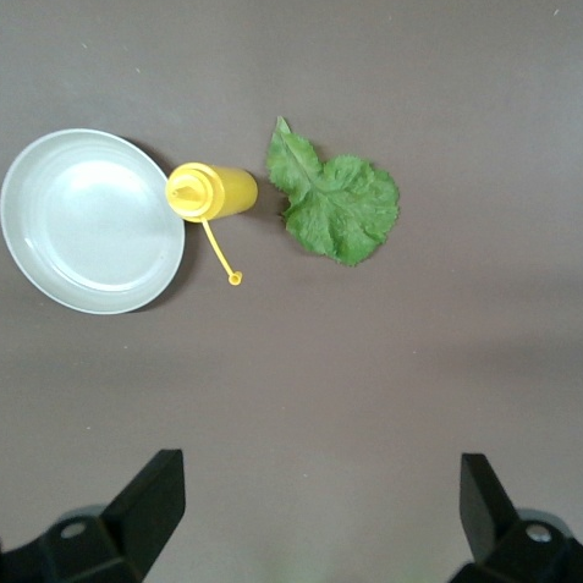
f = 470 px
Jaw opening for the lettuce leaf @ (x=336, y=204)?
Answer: 10 centimetres
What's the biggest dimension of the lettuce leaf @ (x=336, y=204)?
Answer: 15 centimetres
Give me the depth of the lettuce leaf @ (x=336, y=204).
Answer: 51 centimetres
